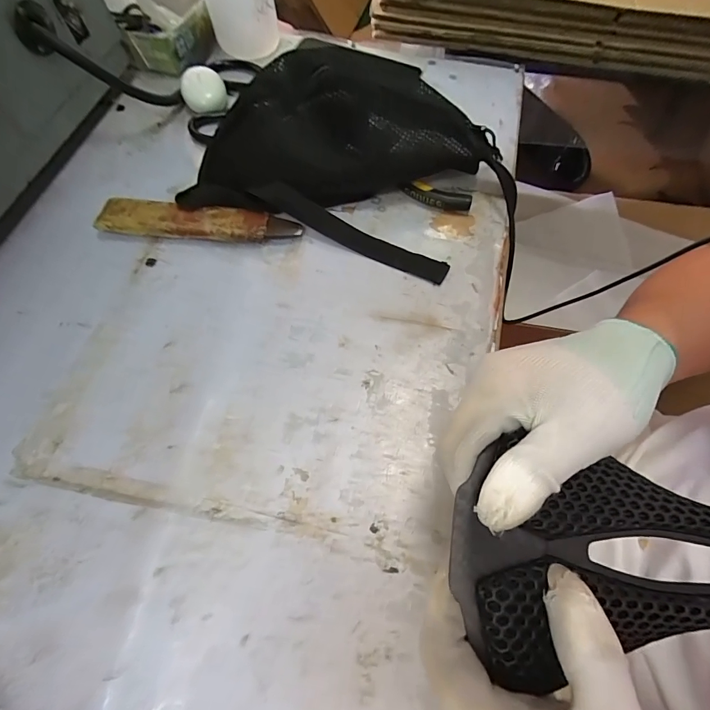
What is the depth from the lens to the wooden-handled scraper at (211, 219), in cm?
38.8
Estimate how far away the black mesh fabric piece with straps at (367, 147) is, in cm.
38.4
